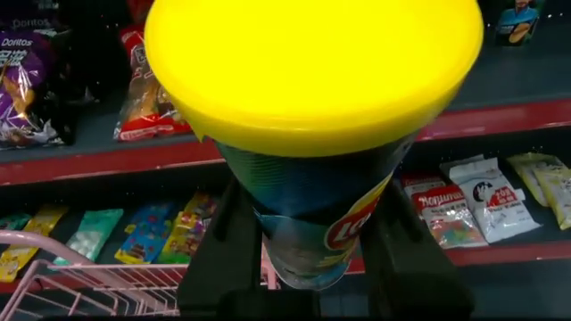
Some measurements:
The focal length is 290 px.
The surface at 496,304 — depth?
About 0.975 m
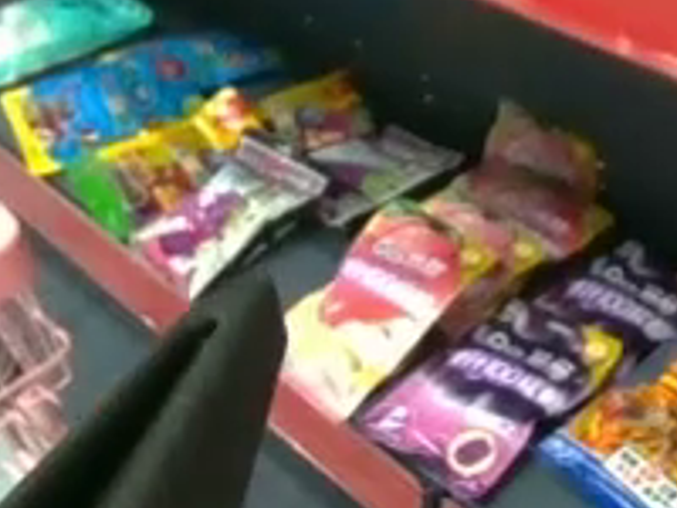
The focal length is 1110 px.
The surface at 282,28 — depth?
About 1.188 m
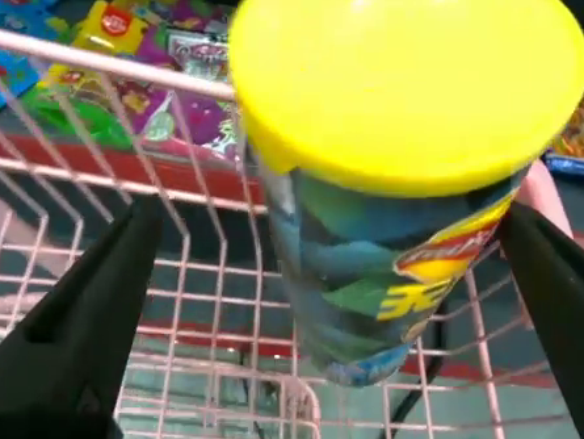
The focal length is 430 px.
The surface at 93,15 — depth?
About 0.467 m
